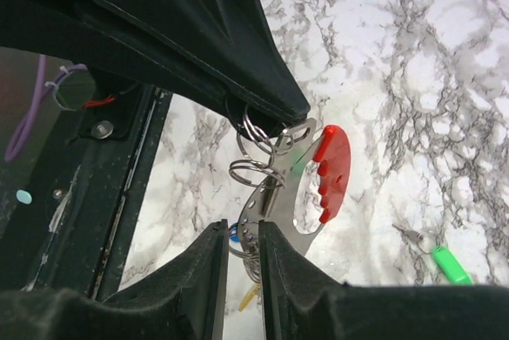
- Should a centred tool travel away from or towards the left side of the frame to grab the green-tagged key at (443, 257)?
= away from
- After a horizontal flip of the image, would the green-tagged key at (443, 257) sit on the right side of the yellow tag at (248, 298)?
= no
